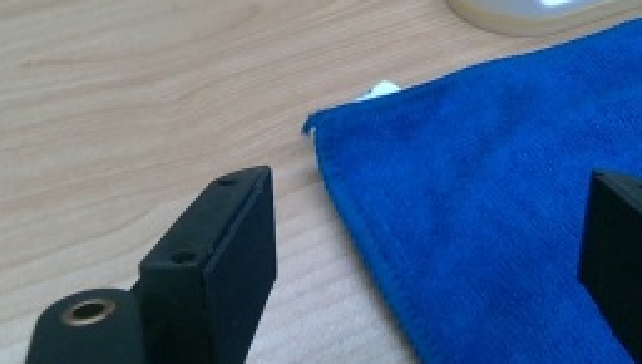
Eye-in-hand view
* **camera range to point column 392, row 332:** 15.2 cm.
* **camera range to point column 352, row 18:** 24.2 cm.
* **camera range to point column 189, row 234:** 7.9 cm.
